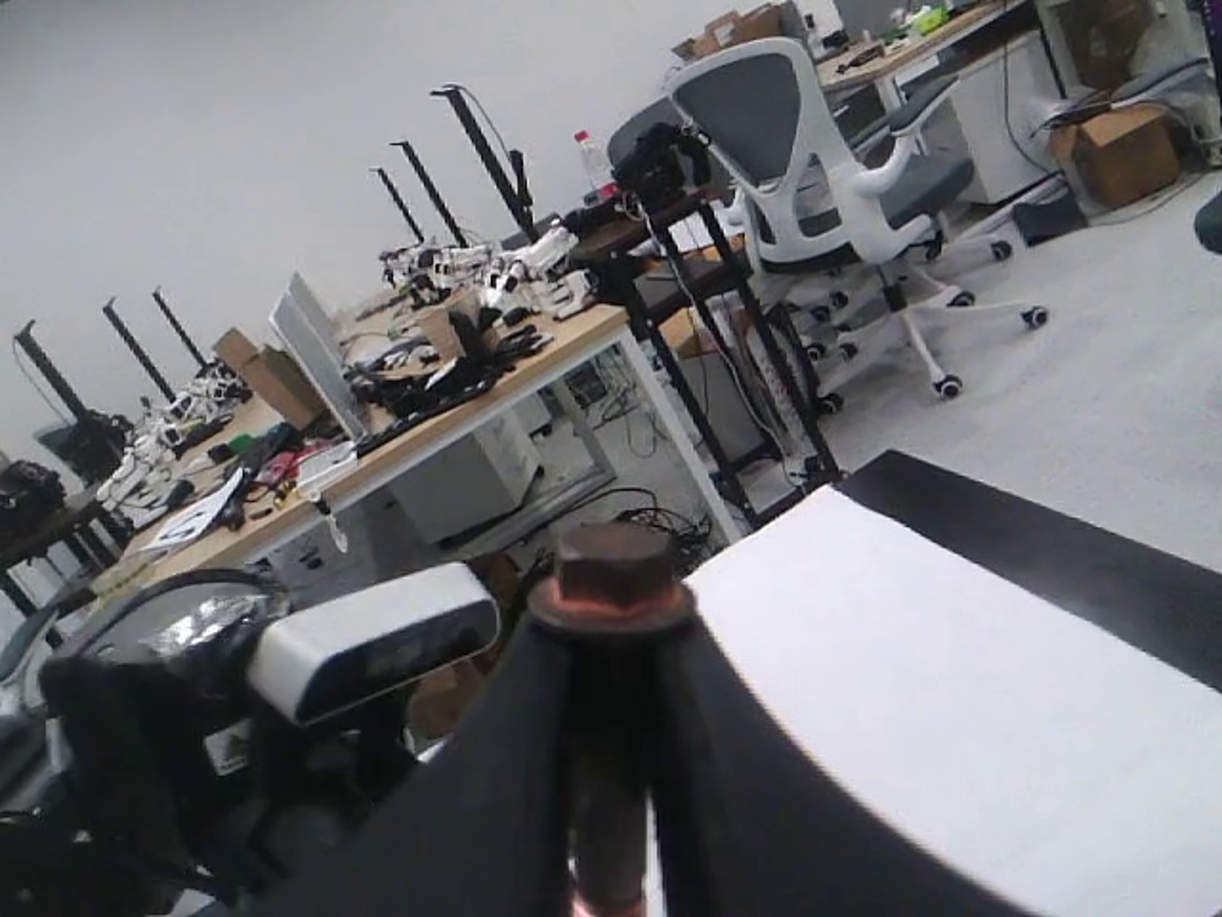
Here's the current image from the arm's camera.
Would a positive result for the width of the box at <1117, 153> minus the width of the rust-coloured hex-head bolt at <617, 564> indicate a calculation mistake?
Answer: No.
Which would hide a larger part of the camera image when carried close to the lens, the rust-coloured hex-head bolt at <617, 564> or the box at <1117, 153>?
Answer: The box.
